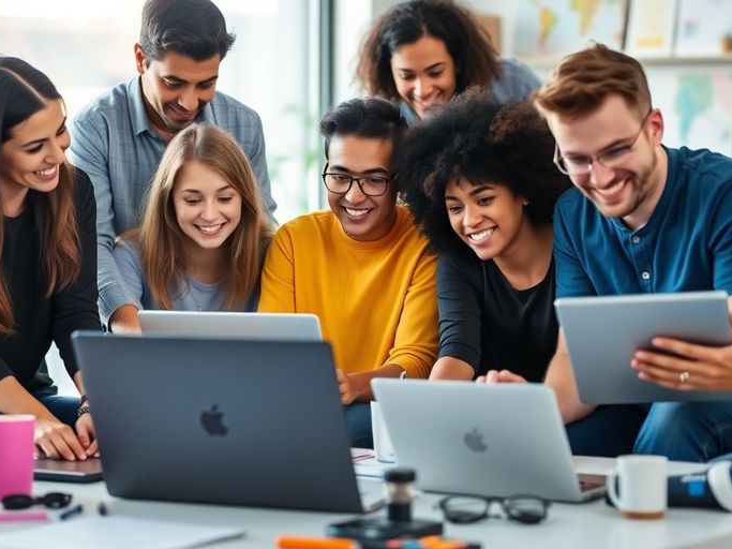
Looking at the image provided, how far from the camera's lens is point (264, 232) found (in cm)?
342

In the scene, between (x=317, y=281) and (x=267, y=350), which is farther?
(x=317, y=281)

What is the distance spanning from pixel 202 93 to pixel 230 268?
47 cm

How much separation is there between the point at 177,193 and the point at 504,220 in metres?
0.78

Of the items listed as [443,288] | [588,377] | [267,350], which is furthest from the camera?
[443,288]

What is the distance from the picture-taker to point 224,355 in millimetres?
1753

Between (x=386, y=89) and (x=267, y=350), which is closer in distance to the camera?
(x=267, y=350)

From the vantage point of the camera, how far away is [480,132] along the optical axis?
3.01 meters

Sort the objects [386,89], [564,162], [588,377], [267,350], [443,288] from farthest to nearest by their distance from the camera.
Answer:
1. [386,89]
2. [443,288]
3. [564,162]
4. [588,377]
5. [267,350]

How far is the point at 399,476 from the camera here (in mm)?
1585

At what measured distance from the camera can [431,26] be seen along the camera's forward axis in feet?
12.8

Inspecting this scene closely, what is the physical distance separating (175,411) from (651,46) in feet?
13.5

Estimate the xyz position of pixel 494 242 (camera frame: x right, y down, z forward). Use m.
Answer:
(0.26, -0.06, 2.95)

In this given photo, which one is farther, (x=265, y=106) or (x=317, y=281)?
(x=265, y=106)

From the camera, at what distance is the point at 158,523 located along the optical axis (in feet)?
5.66

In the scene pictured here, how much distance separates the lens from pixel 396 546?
1.48 metres

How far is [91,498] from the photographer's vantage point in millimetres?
1921

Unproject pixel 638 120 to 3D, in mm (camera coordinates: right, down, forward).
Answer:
(471, -266, 2530)

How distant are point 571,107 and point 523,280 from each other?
2.05ft

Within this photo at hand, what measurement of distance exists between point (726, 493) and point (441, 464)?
0.37 meters

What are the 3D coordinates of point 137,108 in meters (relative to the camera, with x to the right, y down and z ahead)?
(-0.56, -0.41, 3.57)

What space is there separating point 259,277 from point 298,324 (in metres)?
1.13

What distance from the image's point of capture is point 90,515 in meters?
1.79
